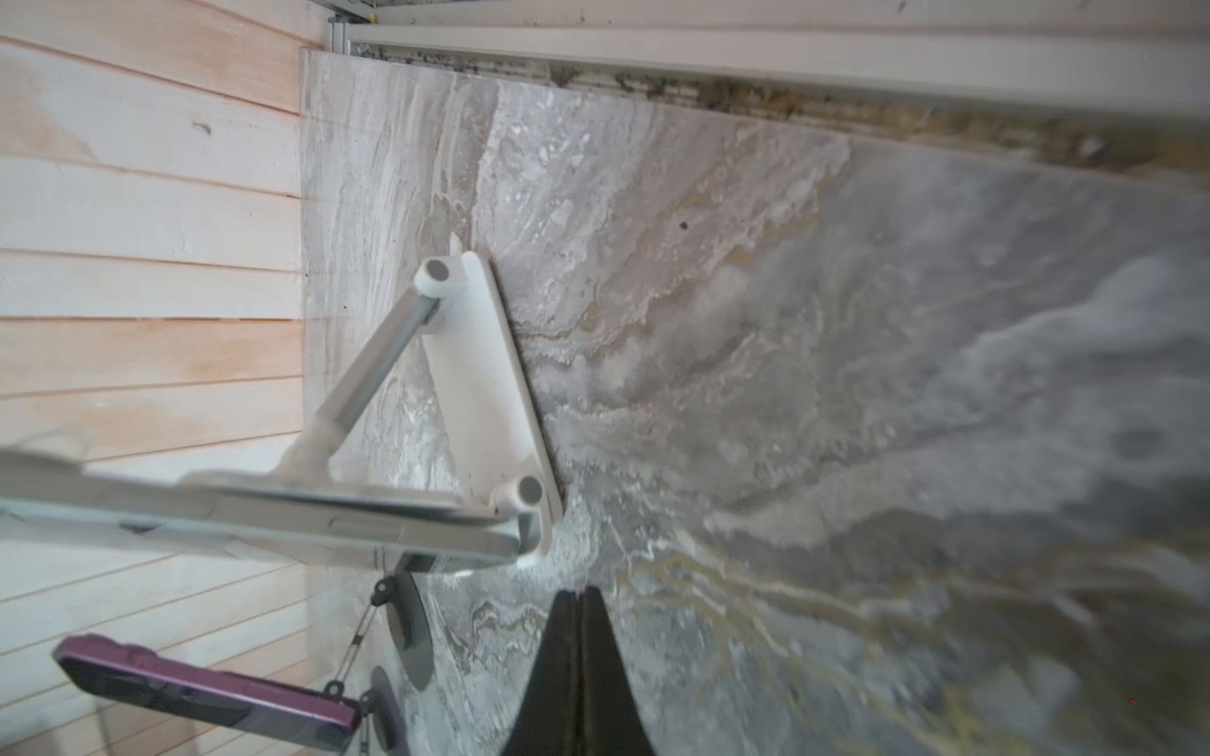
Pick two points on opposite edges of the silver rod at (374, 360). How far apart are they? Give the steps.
Physical size: about 5.5 cm
Edge pixels: (333, 421), (420, 295)
Apparent size = sqrt((420 - 333)^2 + (421 - 295)^2) = 153 px
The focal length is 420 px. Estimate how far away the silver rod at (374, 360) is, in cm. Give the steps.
Distance = focal length * physical size / apparent size = 420 * 5.5 / 153 = 15.1 cm
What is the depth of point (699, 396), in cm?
10.9
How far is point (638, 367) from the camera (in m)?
0.12
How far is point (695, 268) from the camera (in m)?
0.11
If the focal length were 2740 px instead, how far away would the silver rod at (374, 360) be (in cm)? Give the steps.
Distance = focal length * physical size / apparent size = 2740 * 5.5 / 153 = 98.5 cm
